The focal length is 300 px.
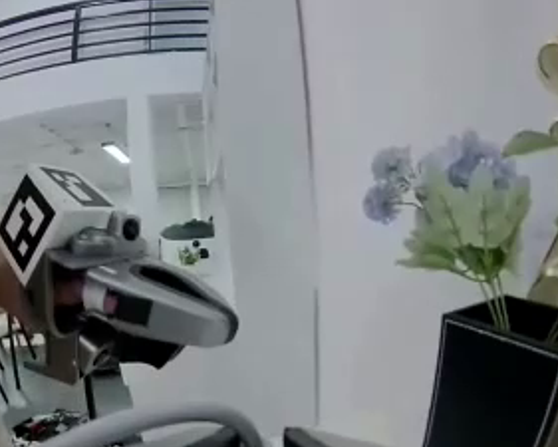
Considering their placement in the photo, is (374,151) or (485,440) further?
(374,151)

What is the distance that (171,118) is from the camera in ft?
11.18

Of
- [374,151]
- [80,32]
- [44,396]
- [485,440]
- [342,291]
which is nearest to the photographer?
[485,440]

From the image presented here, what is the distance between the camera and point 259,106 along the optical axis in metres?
0.85

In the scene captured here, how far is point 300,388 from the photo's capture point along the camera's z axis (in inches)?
35.11

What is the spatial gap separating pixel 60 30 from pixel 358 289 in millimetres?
3753

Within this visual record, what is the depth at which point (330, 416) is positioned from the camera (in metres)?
0.80

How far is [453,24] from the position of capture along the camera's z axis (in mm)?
343

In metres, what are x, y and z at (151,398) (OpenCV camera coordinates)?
(-0.406, 0.545, 0.799)

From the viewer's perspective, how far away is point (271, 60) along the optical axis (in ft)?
2.82

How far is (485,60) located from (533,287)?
10.31 inches

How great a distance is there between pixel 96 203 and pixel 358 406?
70.5cm

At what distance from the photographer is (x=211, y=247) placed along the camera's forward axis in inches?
75.49

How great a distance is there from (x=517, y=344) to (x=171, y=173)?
4.43 meters

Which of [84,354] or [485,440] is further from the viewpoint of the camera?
[84,354]

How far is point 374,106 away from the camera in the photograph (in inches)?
21.92

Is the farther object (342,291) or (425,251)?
(342,291)

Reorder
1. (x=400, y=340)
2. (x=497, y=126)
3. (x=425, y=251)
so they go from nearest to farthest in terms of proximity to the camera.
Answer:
(x=425, y=251)
(x=497, y=126)
(x=400, y=340)

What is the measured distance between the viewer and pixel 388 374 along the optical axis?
1.709ft

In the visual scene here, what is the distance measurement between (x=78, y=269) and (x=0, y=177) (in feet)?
15.12

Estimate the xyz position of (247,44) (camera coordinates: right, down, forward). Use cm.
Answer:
(-8.8, -53.0, 84.6)

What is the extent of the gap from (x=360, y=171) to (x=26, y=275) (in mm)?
589

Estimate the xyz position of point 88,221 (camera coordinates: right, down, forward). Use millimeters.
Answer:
(-141, -6, 201)
